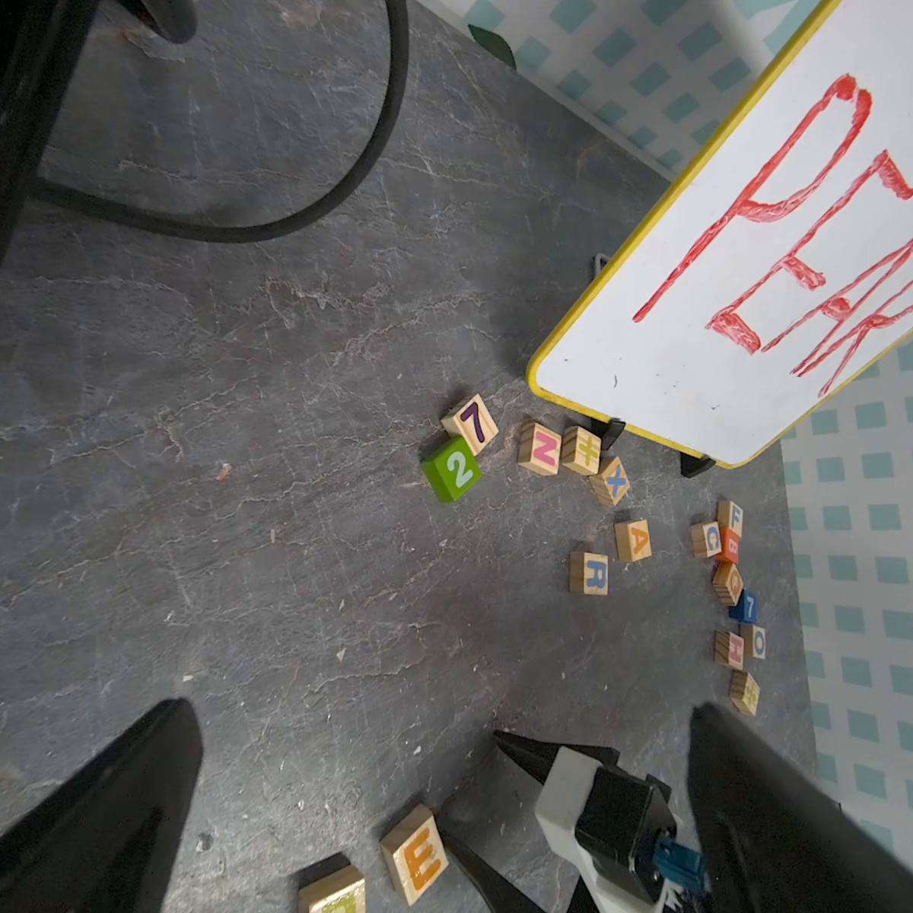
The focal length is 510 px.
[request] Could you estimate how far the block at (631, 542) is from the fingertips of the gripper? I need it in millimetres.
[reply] 376
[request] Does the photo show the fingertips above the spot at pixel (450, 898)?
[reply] yes
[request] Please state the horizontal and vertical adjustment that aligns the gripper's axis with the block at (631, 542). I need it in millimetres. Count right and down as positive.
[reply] [165, 177]
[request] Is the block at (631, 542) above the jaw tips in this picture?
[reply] yes
